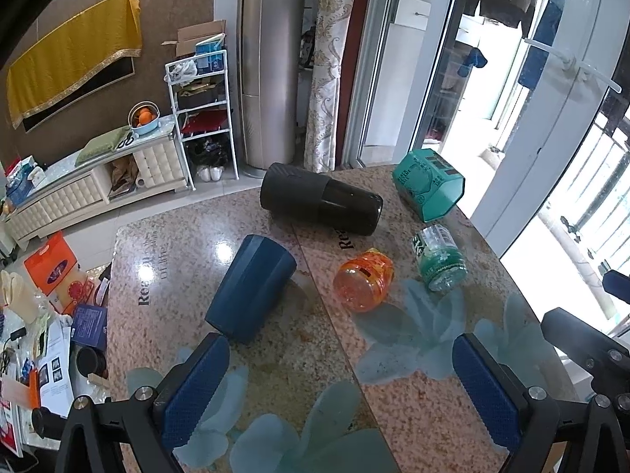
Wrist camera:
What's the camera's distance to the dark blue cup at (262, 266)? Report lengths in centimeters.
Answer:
29.1 cm.
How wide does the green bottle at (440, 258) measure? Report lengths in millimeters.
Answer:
62 mm.
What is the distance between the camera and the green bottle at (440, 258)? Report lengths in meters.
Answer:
0.341 m.
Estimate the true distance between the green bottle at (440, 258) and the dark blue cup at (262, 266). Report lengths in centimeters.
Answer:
22.4 cm.
